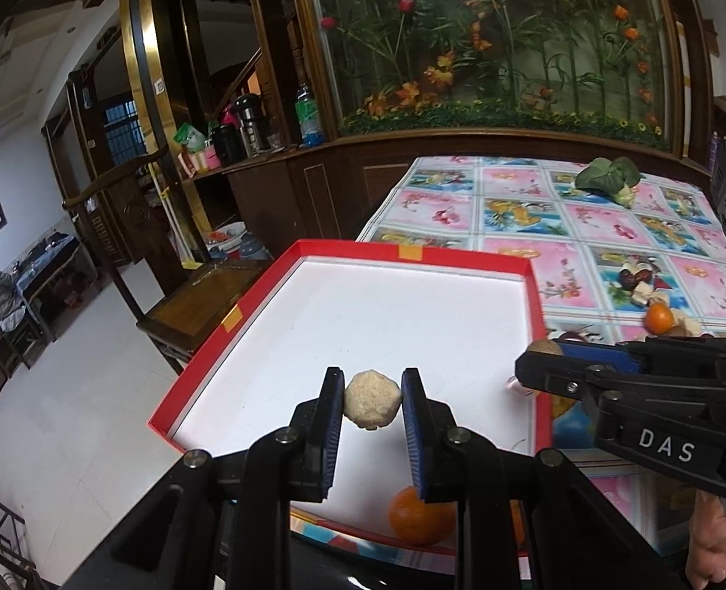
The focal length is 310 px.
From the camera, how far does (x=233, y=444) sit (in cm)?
18.7

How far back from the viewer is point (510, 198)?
0.463m

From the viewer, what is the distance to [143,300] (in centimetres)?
203.0

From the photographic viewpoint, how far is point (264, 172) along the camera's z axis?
141.7 cm

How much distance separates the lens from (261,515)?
0.160ft

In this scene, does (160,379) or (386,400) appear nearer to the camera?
(386,400)

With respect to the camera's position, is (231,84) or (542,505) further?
(231,84)

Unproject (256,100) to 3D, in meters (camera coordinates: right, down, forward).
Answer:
(-0.636, -1.142, 1.473)

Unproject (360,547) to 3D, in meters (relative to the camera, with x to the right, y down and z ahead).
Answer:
(-0.003, 0.144, 0.132)

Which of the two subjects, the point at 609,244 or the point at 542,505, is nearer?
the point at 542,505

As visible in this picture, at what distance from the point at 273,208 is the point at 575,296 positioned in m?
1.528

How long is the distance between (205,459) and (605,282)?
37.1 centimetres

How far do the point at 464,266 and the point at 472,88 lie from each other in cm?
124.9

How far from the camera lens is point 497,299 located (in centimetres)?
26.9

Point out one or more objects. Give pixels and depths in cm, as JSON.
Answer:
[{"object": "pale beige rough fruit", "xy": [372, 401], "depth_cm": 11.6}, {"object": "orange", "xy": [419, 515], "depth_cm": 11.7}, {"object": "white floor", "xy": [414, 309], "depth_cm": 27.6}, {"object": "wooden chair", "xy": [195, 304], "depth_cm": 88.0}]

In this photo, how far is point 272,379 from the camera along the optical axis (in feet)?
0.762

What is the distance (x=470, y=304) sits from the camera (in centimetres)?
27.0

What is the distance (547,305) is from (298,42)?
1781 mm
